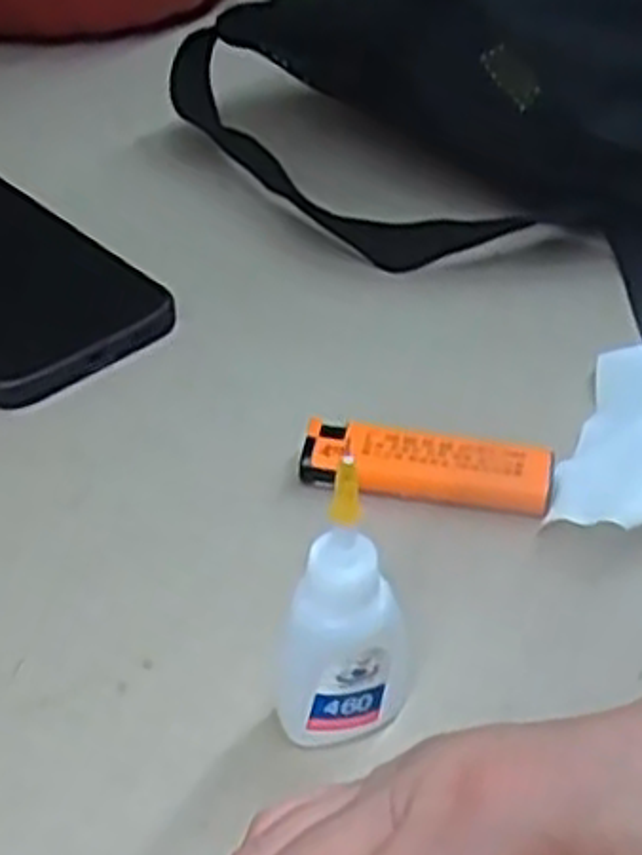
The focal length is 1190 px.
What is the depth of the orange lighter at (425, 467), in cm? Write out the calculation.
Edge pixels: (301, 450), (551, 483)
Real span ~ 8.1 cm
Span in the image = sqrt((551 - 301)**2 + (483 - 450)**2) = 252 px
Distance = focal length * real span / span in the image = 1190 * 8.1 / 252 = 38.2 cm
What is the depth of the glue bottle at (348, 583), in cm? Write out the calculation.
Edge pixels: (346, 451), (344, 742)
Real span ~ 7.0 cm
Span in the image = sqrt((346 - 344)**2 + (742 - 451)**2) = 291 px
Distance = focal length * real span / span in the image = 1190 * 7.0 / 291 = 28.6 cm
